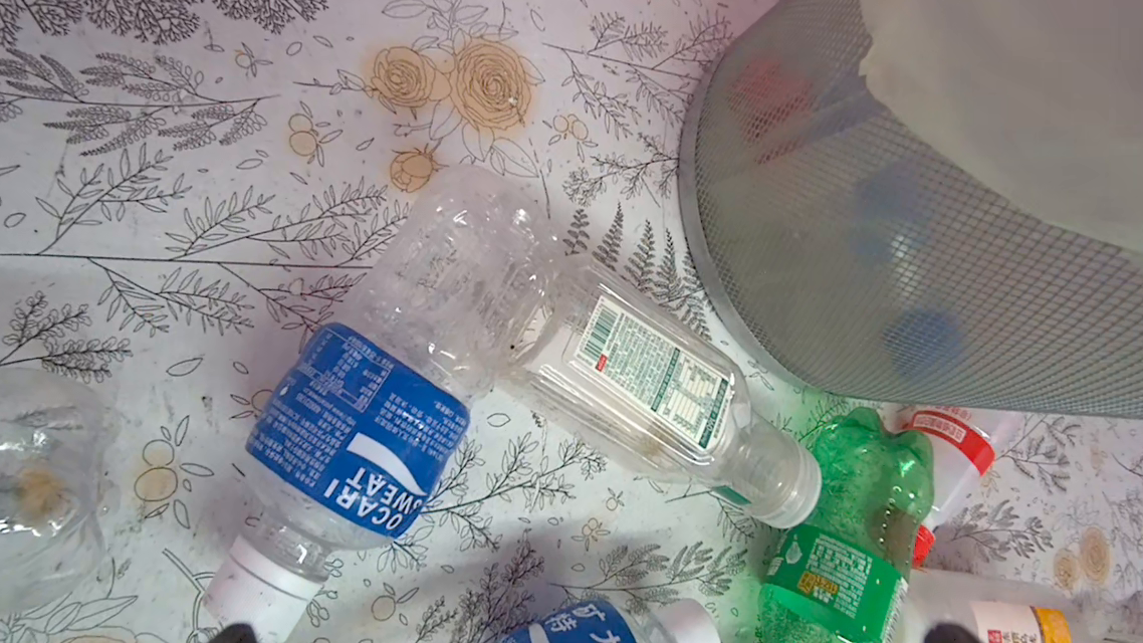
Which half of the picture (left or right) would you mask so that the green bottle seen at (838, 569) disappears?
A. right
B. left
A.
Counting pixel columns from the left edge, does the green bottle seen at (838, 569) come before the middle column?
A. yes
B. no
B.
